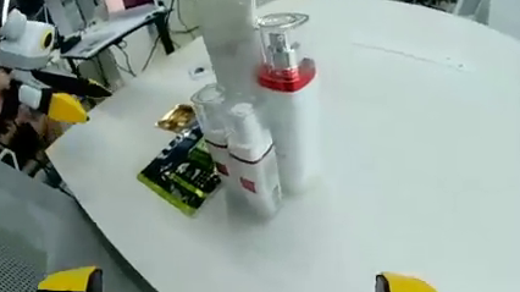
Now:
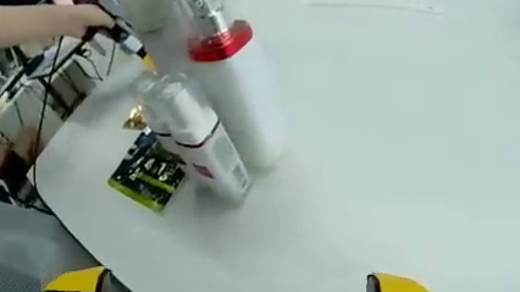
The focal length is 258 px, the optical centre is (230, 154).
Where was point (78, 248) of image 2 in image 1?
[93, 234]
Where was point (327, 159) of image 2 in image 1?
[351, 193]
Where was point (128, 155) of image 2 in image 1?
[162, 155]
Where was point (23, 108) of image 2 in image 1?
hidden
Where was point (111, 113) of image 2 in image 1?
[147, 110]
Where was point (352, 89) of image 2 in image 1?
[380, 134]
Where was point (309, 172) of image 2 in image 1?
[334, 202]
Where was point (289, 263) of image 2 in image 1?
[307, 279]
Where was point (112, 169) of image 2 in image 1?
[143, 165]
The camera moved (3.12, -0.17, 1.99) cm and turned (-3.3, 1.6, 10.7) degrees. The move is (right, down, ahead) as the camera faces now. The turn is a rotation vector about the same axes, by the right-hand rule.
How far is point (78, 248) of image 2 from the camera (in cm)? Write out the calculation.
Match in image 1: (93, 234)
Lens distortion: too large to triangulate
Depth ≈ 27.2 cm
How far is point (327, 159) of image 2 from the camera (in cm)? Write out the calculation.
Match in image 1: (351, 193)
Lens distortion: too large to triangulate
Depth ≈ 22.0 cm
